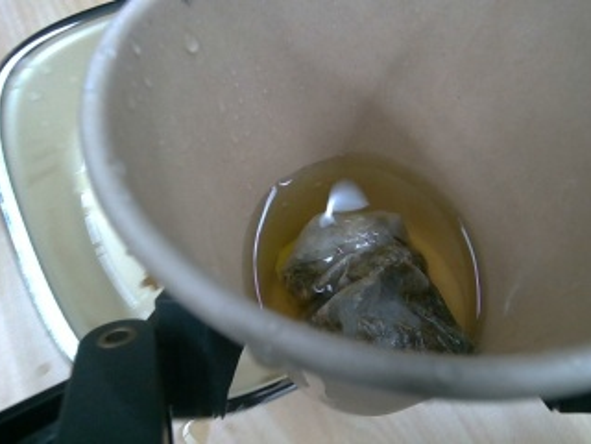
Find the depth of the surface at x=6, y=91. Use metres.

0.131 metres

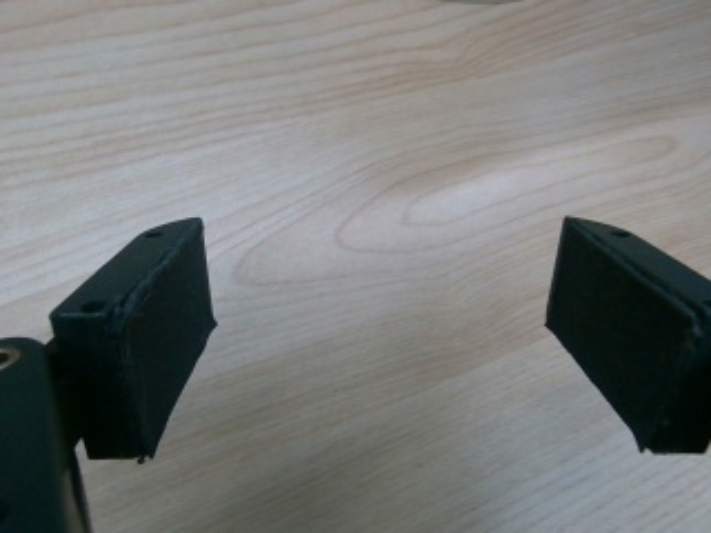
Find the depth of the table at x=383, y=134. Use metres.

0.157 metres

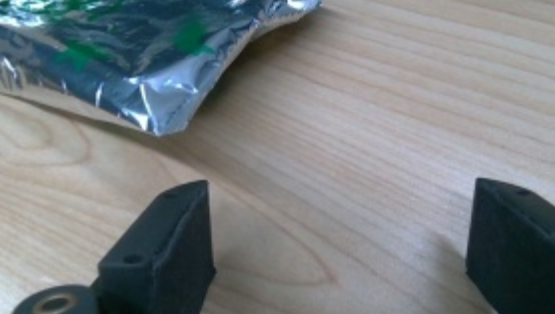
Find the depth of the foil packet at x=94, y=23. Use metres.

0.138 metres

